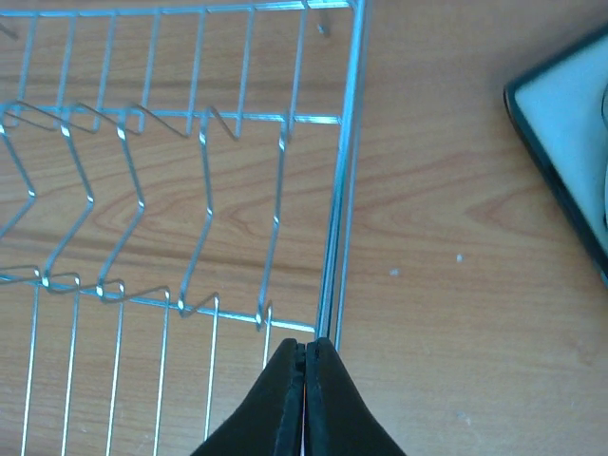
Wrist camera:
Find the left/right offset of the rack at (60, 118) relative to the tips of the gripper. Round it. Tell me briefly.
It's 18 cm to the left.
